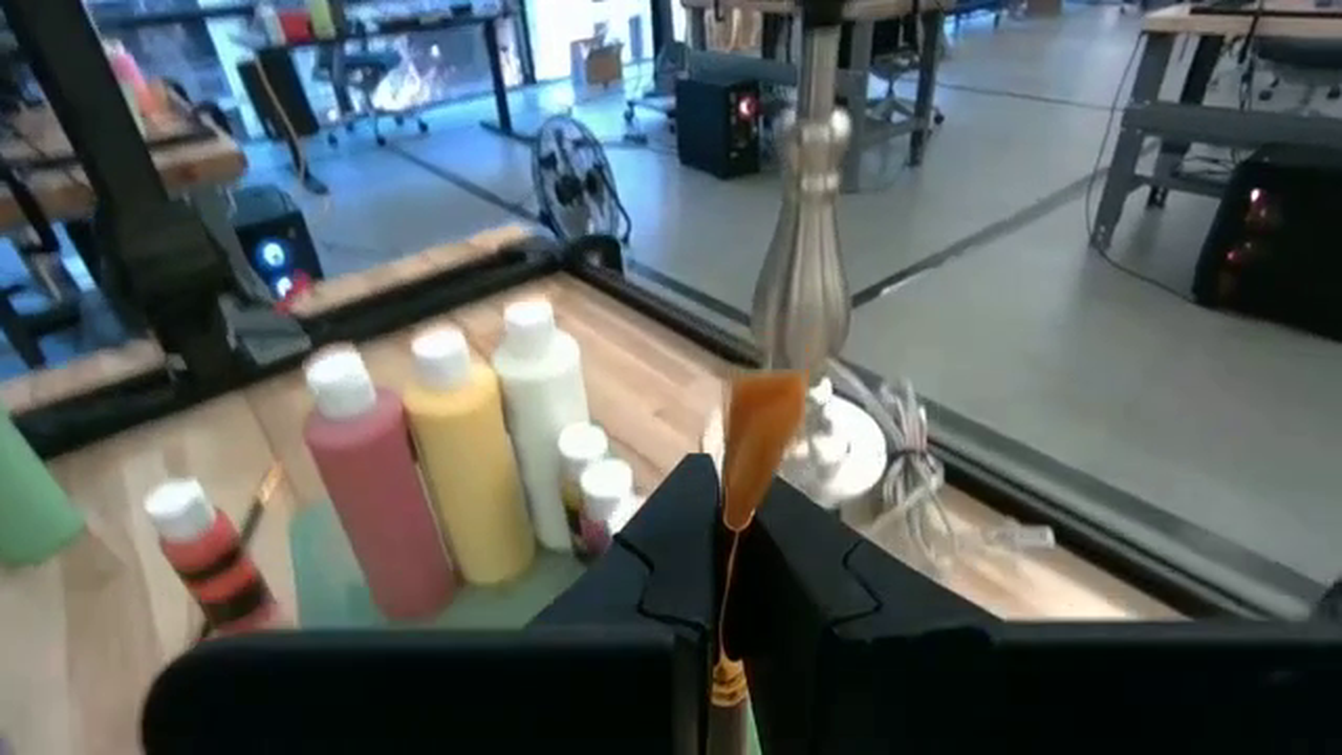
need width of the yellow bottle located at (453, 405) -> about 4.7 centimeters
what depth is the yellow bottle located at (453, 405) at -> about 34.6 centimeters
